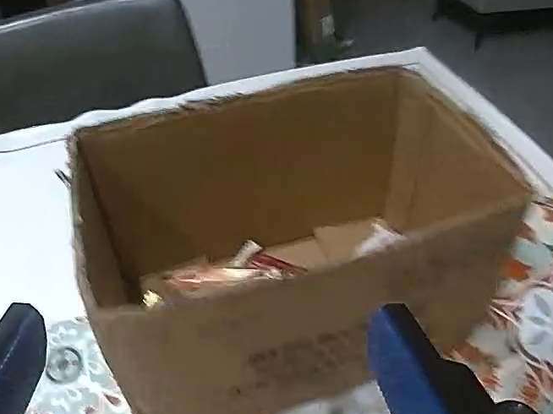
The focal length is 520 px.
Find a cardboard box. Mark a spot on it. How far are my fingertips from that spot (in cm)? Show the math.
Where the fingertips would meet: at (205, 310), depth ≈ 13.1 cm
Cardboard box: at (168, 189), depth ≈ 35.6 cm
Forward = object depth − fingertip depth = 35.6 − 13.1 = 22.5 cm
Right of the fingertips ≈ -2.6 cm
Down from the fingertips ≈ -2.5 cm
Straight-line distance = √(forward² + right² + down²) = √(22.5² + (-2.6)² + (-2.5)²) = 22.8 cm
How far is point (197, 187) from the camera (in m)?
0.361
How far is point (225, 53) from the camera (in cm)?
148.3
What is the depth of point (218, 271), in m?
0.396
